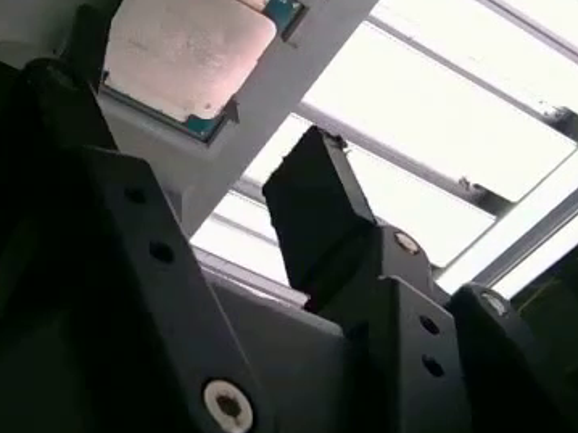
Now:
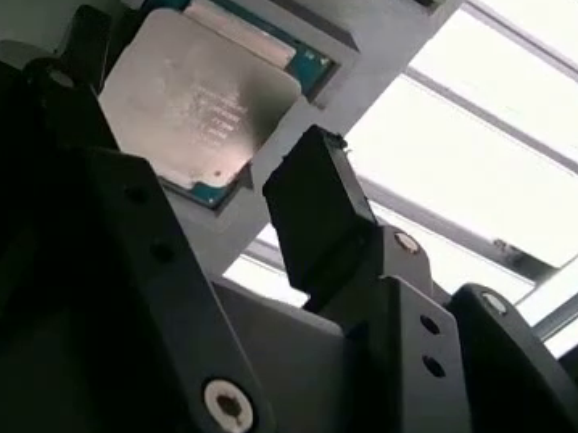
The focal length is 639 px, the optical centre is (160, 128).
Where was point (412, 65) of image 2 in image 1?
[374, 13]
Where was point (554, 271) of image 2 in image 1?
[512, 205]
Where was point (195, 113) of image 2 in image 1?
[187, 51]
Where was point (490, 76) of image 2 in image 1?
[445, 23]
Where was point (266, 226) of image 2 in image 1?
[253, 163]
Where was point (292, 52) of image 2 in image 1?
out of view
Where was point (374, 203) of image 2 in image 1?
[348, 142]
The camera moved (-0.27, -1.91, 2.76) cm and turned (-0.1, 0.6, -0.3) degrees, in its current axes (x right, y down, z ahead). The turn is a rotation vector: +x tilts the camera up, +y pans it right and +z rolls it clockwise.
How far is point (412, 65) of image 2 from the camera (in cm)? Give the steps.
Same point in image 1: (374, 13)
Lens distortion: small
Corrected for the turn = (374, 13) rotated by (0.1, -0.6, 0.3) degrees = (367, 13)
Disparity in y = 13 - 65 = -52 px
Pixels from centre = 13 - 128 = -115 px
Depth = (focal length * move down - pixels from centre * move ahead) / disparity = (639 * (-1.91) - (-115) * 2.76) / (-52) = (-1220.49 - (-317.4)) / (-52) = -903.09 / (-52) = 17.4 cm
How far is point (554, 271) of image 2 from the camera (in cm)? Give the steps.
Same point in image 1: (512, 205)
Lens distortion: small
Corrected for the turn = (512, 205) rotated by (0.1, -0.6, 0.3) degrees = (503, 205)
Disparity in y = 205 - 271 = -66 px
Pixels from centre = 205 - 128 = 77 px
Depth = (focal length * move down - pixels from centre * move ahead) / disparity = (639 * (-1.91) - 77 * 2.76) / (-66) = (-1220.49 - 212.52) / (-66) = -1433.01 / (-66) = 21.7 cm
